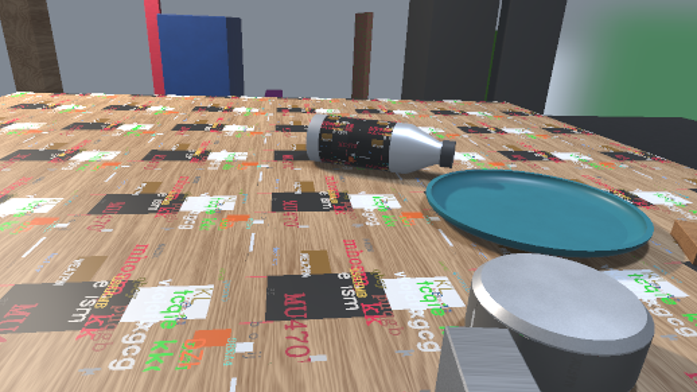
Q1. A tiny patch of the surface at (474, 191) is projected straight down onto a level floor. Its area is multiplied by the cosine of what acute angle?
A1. 0°

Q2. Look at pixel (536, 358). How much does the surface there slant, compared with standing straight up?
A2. 0°

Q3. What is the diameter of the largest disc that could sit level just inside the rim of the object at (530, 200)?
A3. 18 centimeters

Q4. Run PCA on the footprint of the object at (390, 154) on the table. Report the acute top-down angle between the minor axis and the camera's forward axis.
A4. 18°

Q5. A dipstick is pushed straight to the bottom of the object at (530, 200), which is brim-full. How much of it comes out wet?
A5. 1 centimeter

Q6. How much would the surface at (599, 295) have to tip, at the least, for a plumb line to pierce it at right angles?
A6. 0°

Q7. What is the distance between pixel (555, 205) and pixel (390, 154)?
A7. 17 centimeters

